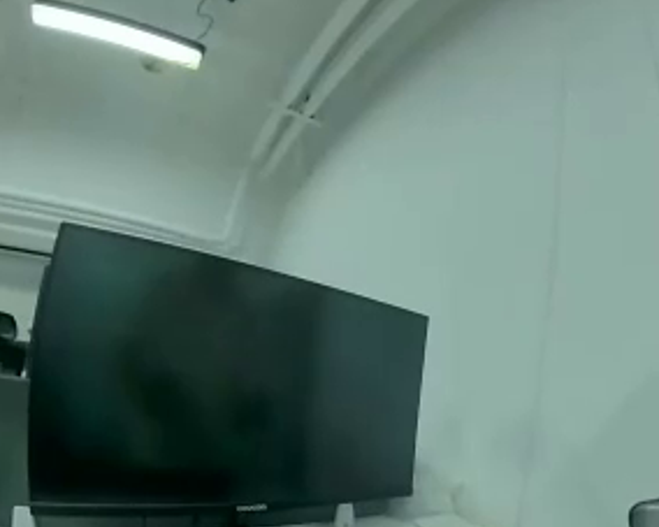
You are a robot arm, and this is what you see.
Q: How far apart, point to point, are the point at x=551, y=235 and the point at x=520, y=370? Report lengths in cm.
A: Around 34.0cm.
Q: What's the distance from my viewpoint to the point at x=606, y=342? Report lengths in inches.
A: Approximately 20.6in.
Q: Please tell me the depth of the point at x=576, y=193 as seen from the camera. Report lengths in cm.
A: Around 73.0cm.
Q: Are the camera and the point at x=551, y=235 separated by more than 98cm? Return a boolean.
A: false
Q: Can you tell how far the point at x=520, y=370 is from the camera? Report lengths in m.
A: Depth: 0.684m.
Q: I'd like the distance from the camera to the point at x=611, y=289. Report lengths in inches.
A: The camera is 22.0in from the point at x=611, y=289.
